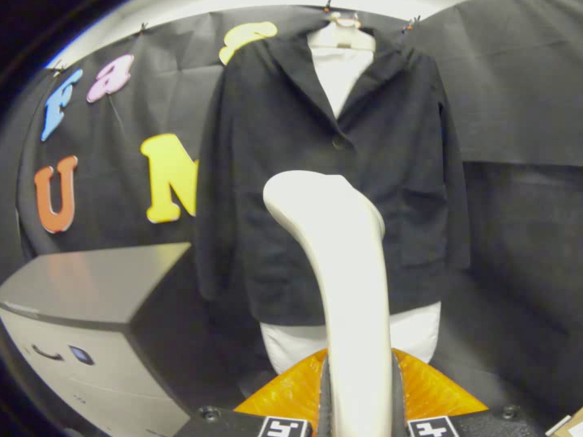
The camera's distance to the white garment steamer near 346,276 comes out to 13cm.
In this image, the depth of the black jacket near 293,163 is roughly 37cm.
The point at 559,112 appears at a camera distance of 26cm.
By my estimate, the point at 406,280 is 36cm from the camera.
In this image, the depth of the point at 417,331 is roughly 35cm.
The difference in camera distance, the point at 450,372 minus the point at 196,248, is 20cm.
Seen from the camera, the point at 274,128 lies at a depth of 37cm.
The point at 289,82 appears at a camera distance of 37cm.
